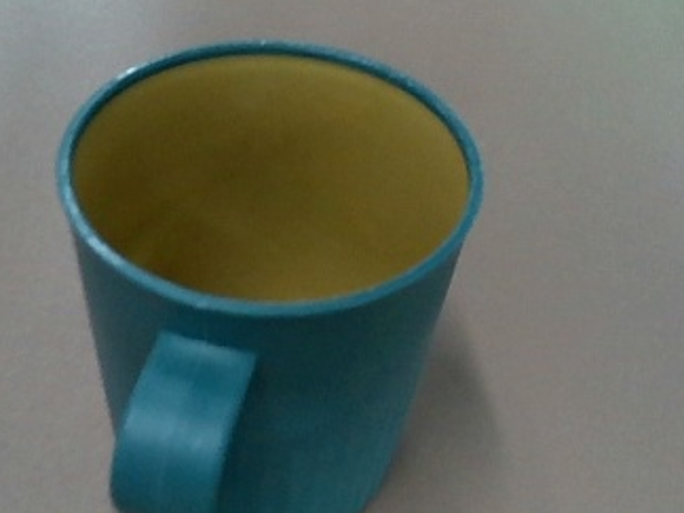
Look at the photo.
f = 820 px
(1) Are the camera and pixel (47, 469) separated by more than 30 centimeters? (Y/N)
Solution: N
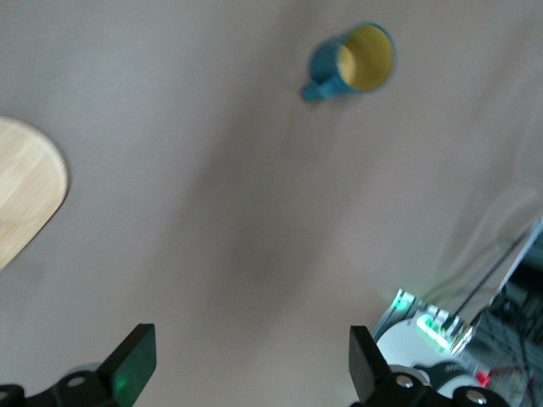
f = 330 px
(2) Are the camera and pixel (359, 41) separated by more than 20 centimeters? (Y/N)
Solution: Y
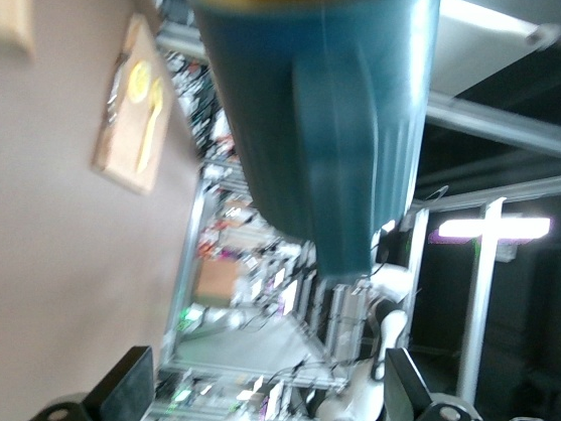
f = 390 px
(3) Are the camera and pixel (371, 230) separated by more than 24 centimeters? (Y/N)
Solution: N
